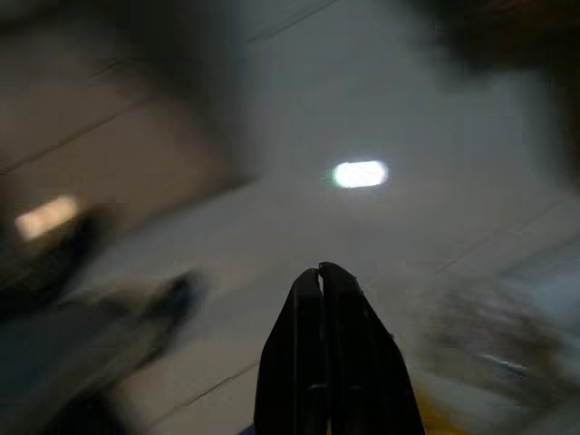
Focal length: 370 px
[INFO] the surface at <508, 69> depth value (inches): 34.1
[INFO] real distance the surface at <392, 16> to the surface at <531, 62> (inches): 13.8
[INFO] the surface at <531, 62> vs the surface at <232, 382> closest: surface at <232, 382>
[INFO] the surface at <392, 16> camera distance (inches): 33.7
[INFO] depth of the surface at <88, 149> (inches): 32.0
[INFO] sensor-to-surface at <294, 104> distance (inches): 32.9
